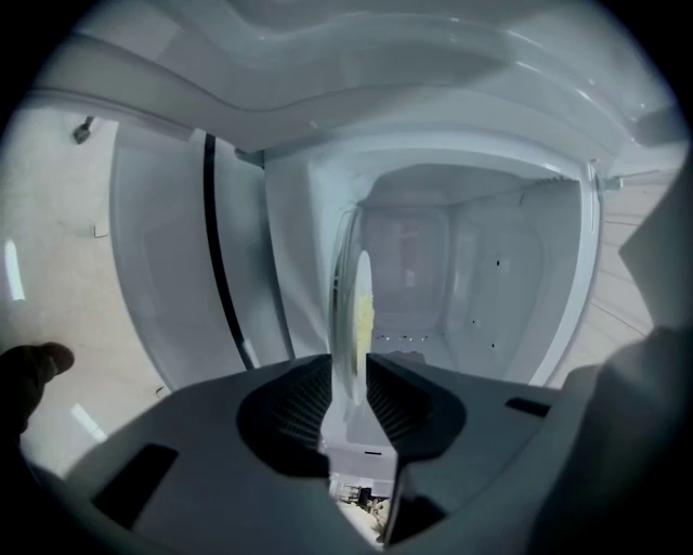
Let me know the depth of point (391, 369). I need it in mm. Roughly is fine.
71

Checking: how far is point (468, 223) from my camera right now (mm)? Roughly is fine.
206

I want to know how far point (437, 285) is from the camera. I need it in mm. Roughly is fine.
284

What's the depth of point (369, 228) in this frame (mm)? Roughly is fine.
285

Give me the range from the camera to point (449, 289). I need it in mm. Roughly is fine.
270

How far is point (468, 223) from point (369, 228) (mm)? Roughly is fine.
162

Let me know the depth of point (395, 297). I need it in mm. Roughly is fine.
311

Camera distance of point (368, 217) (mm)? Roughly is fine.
280

